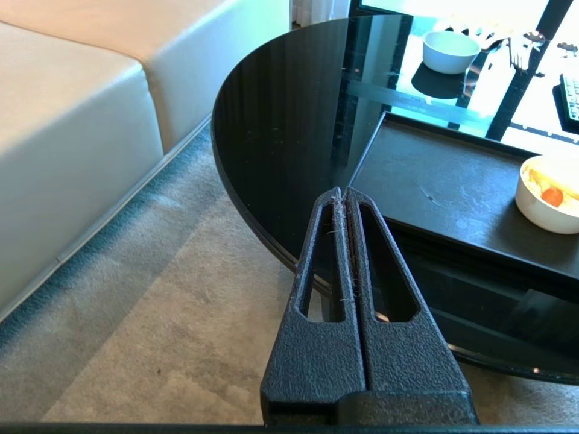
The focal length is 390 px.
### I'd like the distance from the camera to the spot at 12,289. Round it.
about 74 centimetres

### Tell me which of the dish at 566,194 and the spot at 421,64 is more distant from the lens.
the spot at 421,64

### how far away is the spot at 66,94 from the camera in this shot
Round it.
about 74 centimetres

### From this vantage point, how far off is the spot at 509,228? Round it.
about 50 centimetres

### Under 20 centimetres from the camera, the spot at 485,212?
no

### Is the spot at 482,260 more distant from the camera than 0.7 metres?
no

